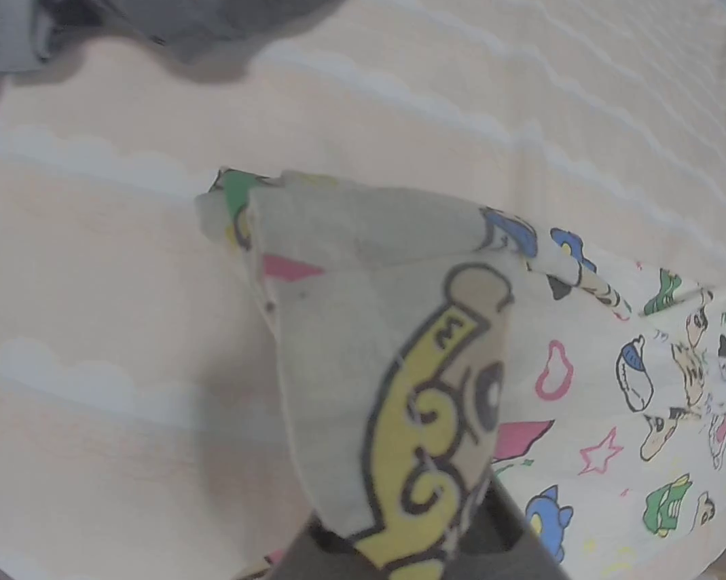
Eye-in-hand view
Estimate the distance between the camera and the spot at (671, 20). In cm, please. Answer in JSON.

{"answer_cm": 37}

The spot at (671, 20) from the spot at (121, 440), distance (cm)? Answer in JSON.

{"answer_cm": 88}

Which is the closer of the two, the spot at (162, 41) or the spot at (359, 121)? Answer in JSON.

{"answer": "spot at (162, 41)"}

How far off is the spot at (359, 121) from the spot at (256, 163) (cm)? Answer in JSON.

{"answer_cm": 5}

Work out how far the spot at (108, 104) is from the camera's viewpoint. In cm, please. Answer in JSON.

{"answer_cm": 12}

